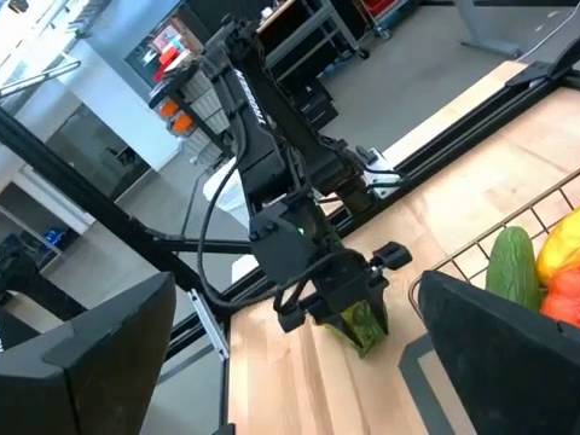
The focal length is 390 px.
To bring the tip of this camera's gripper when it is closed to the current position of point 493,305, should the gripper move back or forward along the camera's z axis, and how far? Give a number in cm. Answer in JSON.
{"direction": "back", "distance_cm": 2.5}

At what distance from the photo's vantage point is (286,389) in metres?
0.58

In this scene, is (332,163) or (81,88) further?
(81,88)

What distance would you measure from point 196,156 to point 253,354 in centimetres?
227.9

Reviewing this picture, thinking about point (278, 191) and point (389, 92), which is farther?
point (389, 92)

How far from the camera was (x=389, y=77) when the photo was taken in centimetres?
342.0

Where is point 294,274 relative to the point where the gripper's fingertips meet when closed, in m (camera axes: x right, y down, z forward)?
(0.002, 0.040, 0.296)

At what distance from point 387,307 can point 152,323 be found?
1.715ft

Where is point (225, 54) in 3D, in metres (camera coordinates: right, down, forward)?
(-0.087, -0.217, 0.516)

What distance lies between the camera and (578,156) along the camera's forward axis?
0.54 m

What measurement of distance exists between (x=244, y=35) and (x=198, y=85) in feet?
7.29

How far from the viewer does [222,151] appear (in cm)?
275.9

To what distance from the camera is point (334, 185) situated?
0.69 m

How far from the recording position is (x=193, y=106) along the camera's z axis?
101.85 inches

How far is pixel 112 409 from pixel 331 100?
4072 millimetres

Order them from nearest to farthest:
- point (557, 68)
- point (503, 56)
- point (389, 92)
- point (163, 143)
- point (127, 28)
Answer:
point (557, 68)
point (503, 56)
point (389, 92)
point (127, 28)
point (163, 143)

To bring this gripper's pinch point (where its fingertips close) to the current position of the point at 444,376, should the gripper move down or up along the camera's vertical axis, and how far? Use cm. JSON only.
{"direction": "down", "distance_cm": 15.9}

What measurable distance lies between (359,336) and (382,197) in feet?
0.96

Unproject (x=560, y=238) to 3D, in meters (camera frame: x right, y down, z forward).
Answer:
(0.232, 0.018, 0.353)

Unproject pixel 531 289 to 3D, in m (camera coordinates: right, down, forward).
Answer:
(0.203, 0.061, 0.345)

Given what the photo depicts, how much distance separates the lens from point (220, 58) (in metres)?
0.52

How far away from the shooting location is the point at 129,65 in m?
4.71

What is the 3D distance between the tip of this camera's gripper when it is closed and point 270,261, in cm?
30.4

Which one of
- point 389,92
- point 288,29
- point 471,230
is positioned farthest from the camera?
point 288,29

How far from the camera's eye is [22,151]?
0.60 meters

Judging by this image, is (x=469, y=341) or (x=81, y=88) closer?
(x=469, y=341)

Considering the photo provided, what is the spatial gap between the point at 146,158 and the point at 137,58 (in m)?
1.28
